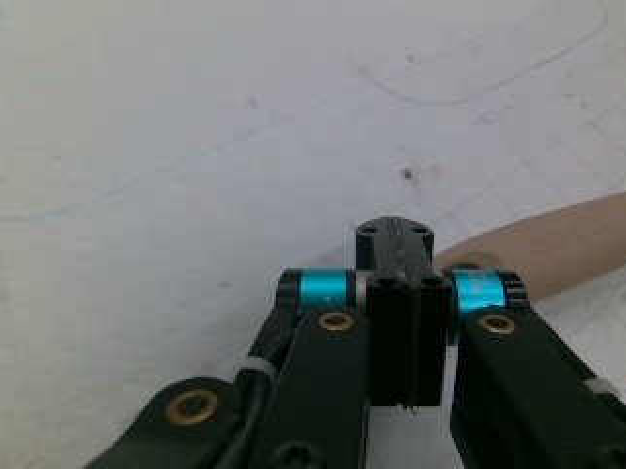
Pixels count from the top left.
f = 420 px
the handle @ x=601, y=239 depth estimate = 11.3 centimeters
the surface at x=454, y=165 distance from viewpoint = 13.6 centimeters
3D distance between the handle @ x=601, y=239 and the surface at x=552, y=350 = 7.0 centimeters
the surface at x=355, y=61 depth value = 15.8 centimeters
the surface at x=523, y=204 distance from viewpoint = 13.0 centimeters
